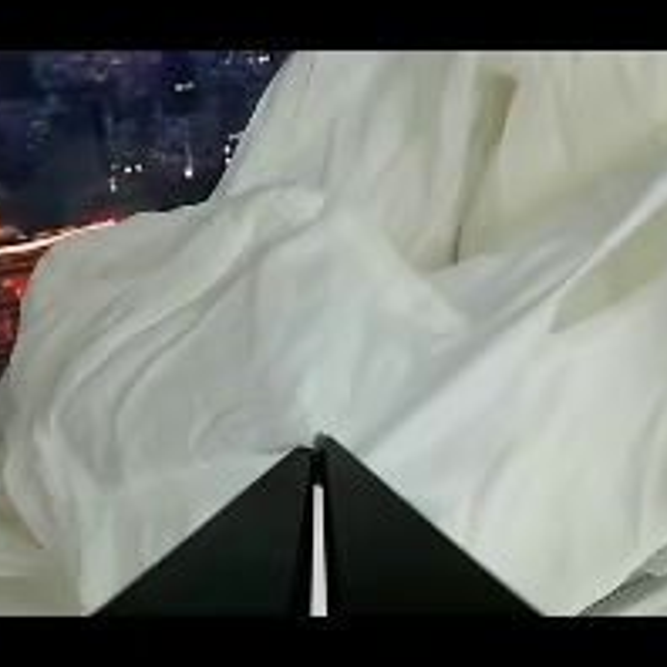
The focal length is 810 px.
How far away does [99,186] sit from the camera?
1.018 feet

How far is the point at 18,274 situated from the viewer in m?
0.303

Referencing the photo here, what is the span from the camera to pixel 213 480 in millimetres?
327

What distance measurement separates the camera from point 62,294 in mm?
316

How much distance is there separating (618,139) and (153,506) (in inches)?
10.87

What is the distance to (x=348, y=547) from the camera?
0.132 metres

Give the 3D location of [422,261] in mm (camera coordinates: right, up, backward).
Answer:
(42, 34, -384)

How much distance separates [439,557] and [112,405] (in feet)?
0.745

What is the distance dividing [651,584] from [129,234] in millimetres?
412

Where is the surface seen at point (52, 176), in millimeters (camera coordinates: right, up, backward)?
(-106, 59, -301)

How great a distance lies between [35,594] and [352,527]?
227 millimetres

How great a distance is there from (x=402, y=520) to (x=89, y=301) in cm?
22.1

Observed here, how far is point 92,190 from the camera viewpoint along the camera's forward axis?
1.015 ft

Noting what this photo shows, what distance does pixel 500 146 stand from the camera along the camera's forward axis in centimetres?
38.0

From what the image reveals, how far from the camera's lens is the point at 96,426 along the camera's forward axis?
0.322 m

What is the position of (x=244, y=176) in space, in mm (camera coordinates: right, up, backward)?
(-37, 65, -335)

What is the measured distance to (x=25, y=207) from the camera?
0.299 metres

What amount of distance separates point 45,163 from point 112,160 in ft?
0.083
